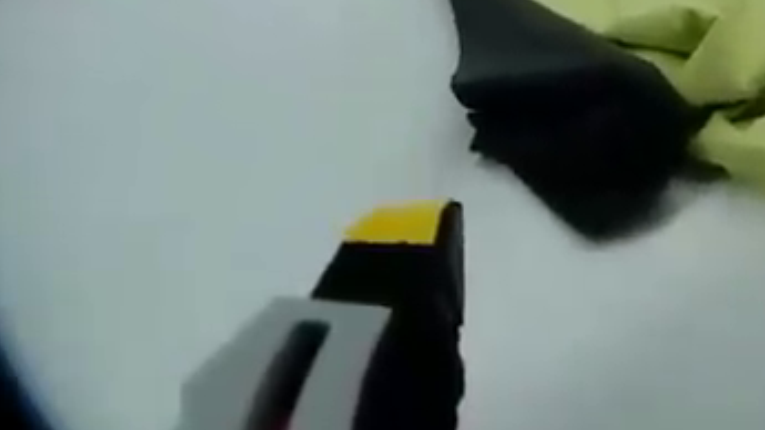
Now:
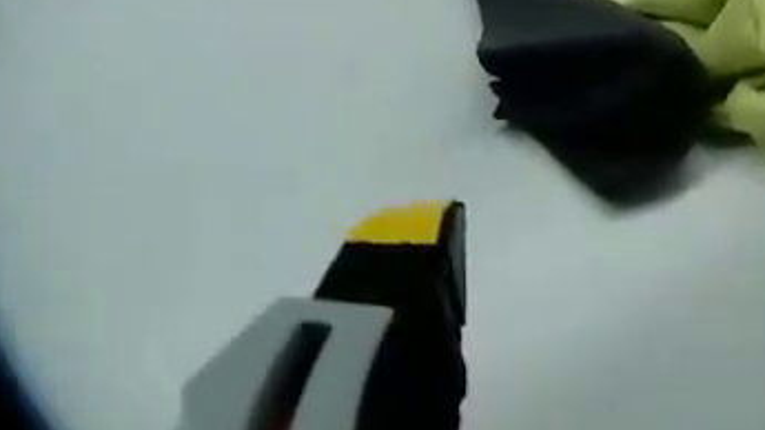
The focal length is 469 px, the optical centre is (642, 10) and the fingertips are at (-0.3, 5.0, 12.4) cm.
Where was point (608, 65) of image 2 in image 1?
[585, 97]
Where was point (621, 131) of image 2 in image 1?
[598, 165]
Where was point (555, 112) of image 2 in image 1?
[532, 144]
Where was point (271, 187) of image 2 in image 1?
[254, 210]
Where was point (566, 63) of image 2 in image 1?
[541, 96]
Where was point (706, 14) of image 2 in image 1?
[684, 44]
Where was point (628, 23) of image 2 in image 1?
[605, 54]
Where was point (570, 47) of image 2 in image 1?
[547, 79]
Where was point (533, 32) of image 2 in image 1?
[510, 62]
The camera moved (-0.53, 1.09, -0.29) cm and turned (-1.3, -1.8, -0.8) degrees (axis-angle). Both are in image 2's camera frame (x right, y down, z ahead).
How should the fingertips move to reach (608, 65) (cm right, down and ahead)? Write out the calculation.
Match in image 1: (585, 97)
Lens distortion: too large to triangulate
Depth by eye ≈ 23.3 cm
Right of the camera = (x − centre x) × depth / focal length = (608 − 642) × 23.3 / 469 = -1.7 cm
Down from the camera = (y − centre y) × depth / focal length = (65 − 10) × 23.3 / 469 = 2.7 cm
Offset = (right, down, depth) − fingertips = (-1.7, 2.7, 23.3) − (-0.3, 5.0, 12.4) = (-1.4, -2.3, 10.9) cm
Between the fingers? no
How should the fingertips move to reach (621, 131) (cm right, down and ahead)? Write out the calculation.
Match in image 1: (598, 165)
Lens distortion: too large to triangulate
Depth by eye ≈ 22.5 cm
Right of the camera ≈ -1.0 cm
Down from the camera ≈ 6.0 cm
Offset = (right, down, depth) − fingertips = (-1.0, 6.0, 22.5) − (-0.3, 5.0, 12.4) = (-0.7, 1.0, 10.1) cm
Between the fingers? no
